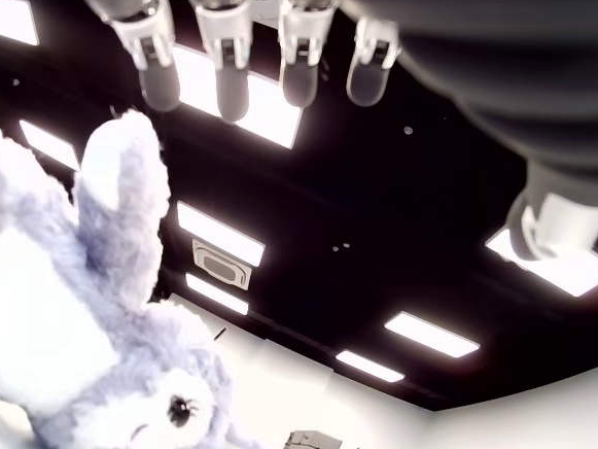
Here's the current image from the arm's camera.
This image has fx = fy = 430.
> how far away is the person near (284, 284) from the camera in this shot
I can't see the person here.
> At which pixel can you see a doll, and how far away, in inches?
(83, 313), 5.8 in
